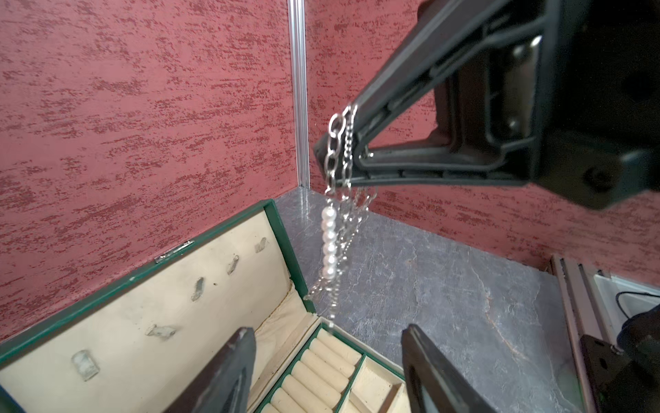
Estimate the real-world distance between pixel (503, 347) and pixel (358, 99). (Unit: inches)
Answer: 17.3 in
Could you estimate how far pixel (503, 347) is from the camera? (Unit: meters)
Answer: 0.351 m
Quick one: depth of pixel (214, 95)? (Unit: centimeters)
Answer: 54.7 cm
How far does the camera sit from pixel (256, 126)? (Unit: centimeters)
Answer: 66.9 cm
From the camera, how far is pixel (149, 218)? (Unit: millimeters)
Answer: 503 mm
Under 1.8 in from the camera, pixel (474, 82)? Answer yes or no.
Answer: no
